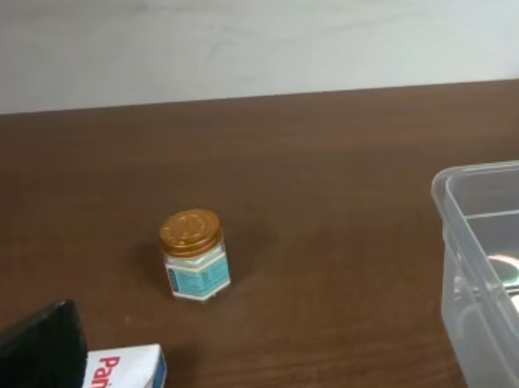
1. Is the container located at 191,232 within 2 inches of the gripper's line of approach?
No
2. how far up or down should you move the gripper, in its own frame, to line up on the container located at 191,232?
Down by 0.110 metres
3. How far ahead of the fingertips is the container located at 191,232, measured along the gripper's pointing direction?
0.183 metres
